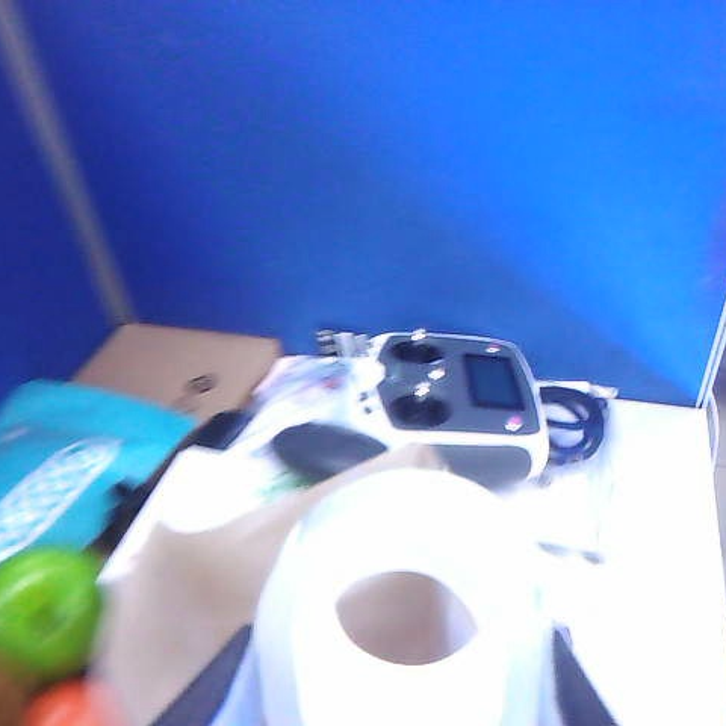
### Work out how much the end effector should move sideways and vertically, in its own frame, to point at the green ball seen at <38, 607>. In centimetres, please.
left 23.8, down 23.3

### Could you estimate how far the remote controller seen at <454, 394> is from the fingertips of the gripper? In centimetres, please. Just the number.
44.9

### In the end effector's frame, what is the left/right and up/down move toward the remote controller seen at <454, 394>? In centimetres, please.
left 0.4, down 20.4

